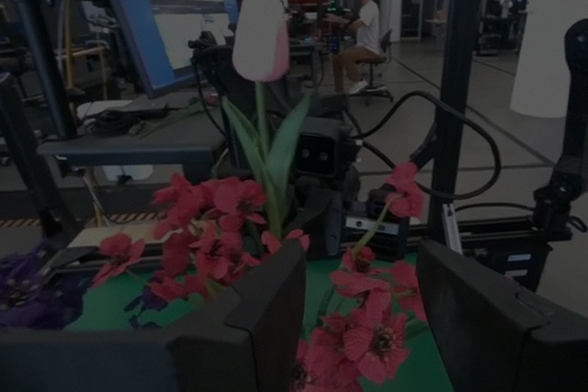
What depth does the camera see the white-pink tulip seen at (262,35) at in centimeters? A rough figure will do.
18 centimeters
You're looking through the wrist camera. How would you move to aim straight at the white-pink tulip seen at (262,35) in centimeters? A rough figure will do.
4 centimeters to the left, 7 centimeters up
